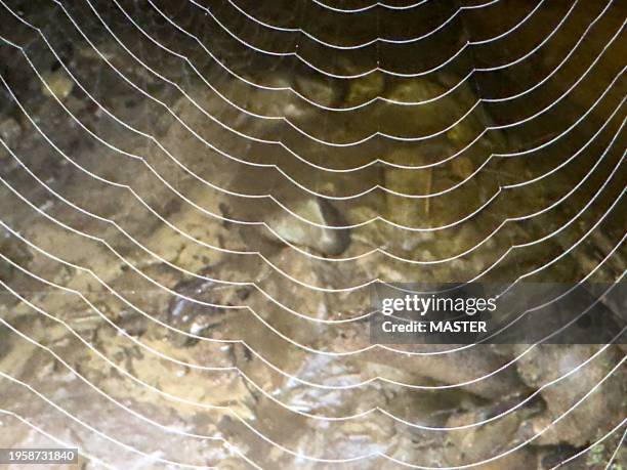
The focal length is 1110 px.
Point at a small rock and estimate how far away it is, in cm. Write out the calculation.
Location: (312, 231)
Edges: (270, 218), (349, 237)
Size in pixels = sqrt((349 - 270)^2 + (237 - 218)^2) = 81 px
True size: about 11.0 cm
Distance from the camera = focal length * true size / size in pixels = 1110 * 11.0 / 81 = 150.7 cm
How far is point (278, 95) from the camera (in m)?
1.622
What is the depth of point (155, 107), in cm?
159.7
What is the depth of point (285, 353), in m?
1.431
